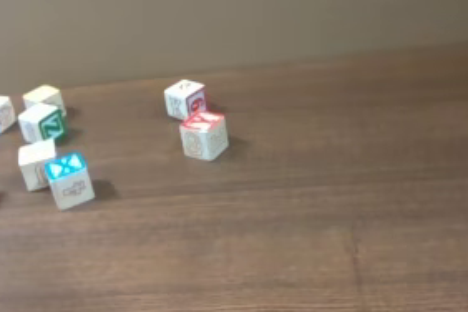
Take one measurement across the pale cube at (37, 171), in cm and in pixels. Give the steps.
Real span ≈ 4.0 cm
Edges: (37, 143), (37, 190)
Apparent span = 190 - 143 = 47 px
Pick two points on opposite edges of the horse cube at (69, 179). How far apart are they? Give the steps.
Real span ≈ 3.9 cm
Edges: (62, 158), (78, 203)
Apparent span = √((78 - 62)² + (203 - 158)²) = 48 px
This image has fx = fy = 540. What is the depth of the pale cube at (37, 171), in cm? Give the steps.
Depth = focal length × real span / apparent span = 540 × 4.0 / 47 = 46.0 cm
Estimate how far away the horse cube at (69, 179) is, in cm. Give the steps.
Depth = focal length × real span / apparent span = 540 × 3.9 / 48 = 43.9 cm
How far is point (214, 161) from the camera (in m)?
0.47
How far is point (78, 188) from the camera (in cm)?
43.1
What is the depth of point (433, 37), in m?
0.62
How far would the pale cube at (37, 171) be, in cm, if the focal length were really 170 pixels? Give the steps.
Depth = focal length × real span / apparent span = 170 × 4.0 / 47 = 14.5 cm
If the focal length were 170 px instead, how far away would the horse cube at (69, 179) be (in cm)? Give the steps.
Depth = focal length × real span / apparent span = 170 × 3.9 / 48 = 13.8 cm
